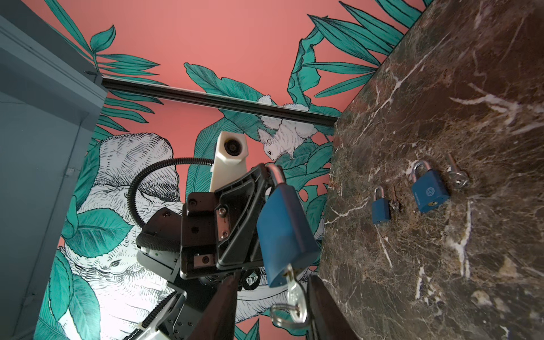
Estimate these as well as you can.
Question: Would lifting the larger blue padlock at column 429, row 191 straight up in the picture leave it on the right side of the image?
Answer: yes

Question: In photo terms, if a rope tied to the larger blue padlock at column 429, row 191 is pulled rightwards, does the larger blue padlock at column 429, row 191 move away from the centre or toward the centre?
Answer: away from the centre

Question: If you ran a tape measure from the lens to each object, which of the smaller blue padlock at column 381, row 210 or the loose key at column 456, row 175 would give the larger reading?
Answer: the smaller blue padlock

Question: Is the claim 'the loose key at column 456, row 175 is nearer the camera than the smaller blue padlock at column 381, row 210' false?
Answer: no

Question: If the gripper must move toward the smaller blue padlock at column 381, row 210, should it shift left or right in the camera image?
Answer: right

